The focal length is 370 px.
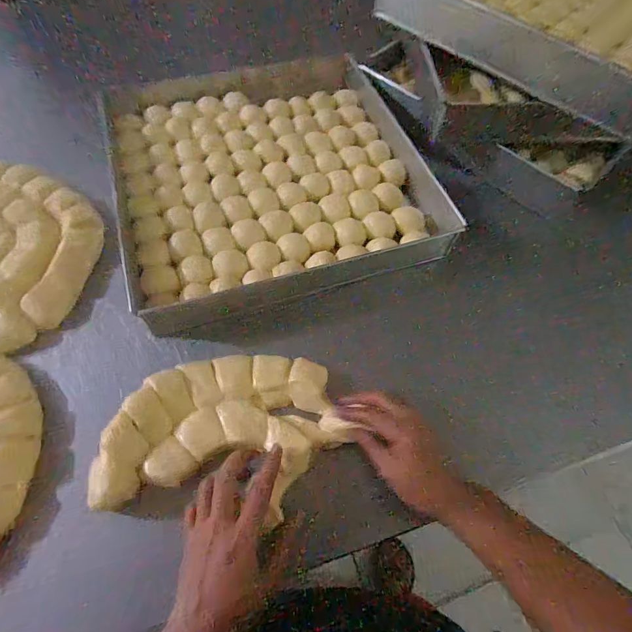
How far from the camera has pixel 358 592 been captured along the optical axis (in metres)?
0.308

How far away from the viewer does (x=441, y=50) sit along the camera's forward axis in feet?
1.807

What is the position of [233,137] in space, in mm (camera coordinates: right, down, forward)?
(-131, -280, 586)

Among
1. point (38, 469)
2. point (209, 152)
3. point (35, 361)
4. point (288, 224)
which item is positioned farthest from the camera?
point (209, 152)

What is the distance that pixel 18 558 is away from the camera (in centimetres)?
33.9

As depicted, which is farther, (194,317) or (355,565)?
(194,317)

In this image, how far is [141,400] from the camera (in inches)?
14.65

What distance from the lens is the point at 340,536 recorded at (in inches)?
13.18

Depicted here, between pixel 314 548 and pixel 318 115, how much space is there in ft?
2.026

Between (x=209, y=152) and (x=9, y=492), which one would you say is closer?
(x=9, y=492)

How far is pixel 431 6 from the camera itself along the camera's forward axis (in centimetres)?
53.6

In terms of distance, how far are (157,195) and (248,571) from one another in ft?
1.511

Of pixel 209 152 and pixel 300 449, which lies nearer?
pixel 300 449

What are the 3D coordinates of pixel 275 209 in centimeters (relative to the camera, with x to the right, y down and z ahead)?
(-5.7, -15.0, 52.3)

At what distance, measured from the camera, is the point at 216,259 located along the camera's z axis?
475 millimetres

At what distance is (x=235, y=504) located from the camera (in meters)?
0.318

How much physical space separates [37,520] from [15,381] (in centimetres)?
14.3

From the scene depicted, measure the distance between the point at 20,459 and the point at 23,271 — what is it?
0.746ft

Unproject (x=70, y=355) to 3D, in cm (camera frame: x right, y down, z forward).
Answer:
(-28.3, 4.6, 42.8)

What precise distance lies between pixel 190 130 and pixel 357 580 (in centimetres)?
62.9

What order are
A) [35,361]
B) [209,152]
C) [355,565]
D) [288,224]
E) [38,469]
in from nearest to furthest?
[355,565], [38,469], [35,361], [288,224], [209,152]

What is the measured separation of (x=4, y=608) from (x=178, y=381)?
234 millimetres

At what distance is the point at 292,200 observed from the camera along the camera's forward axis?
1.741ft
